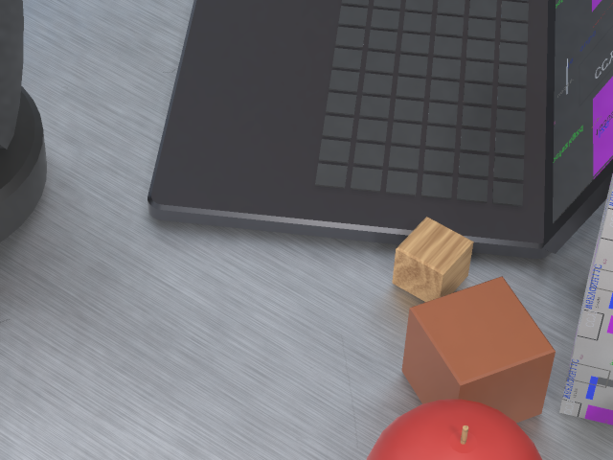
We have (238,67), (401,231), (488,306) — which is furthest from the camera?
(238,67)

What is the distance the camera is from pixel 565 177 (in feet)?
2.962

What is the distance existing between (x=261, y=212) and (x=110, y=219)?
0.081m

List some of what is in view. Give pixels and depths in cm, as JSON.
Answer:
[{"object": "cube", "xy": [432, 261], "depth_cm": 86.5}]

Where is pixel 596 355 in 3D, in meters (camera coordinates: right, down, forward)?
(0.135, 0.058, 0.800)

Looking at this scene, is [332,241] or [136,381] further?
[332,241]

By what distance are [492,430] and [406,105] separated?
10.82 inches

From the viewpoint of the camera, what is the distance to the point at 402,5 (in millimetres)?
1025

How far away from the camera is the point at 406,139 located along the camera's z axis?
3.103 ft

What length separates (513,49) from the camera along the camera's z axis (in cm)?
100.0

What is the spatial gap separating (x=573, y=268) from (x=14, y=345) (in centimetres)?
29.1

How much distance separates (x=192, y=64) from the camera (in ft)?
3.223

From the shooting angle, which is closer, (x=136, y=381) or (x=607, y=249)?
(x=607, y=249)

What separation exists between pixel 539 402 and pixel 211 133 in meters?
0.243

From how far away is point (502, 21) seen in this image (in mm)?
1016

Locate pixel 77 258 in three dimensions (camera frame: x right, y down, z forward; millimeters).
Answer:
(-119, 15, 896)

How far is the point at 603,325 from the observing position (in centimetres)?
78.4

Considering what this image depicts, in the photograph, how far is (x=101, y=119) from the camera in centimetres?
96.7
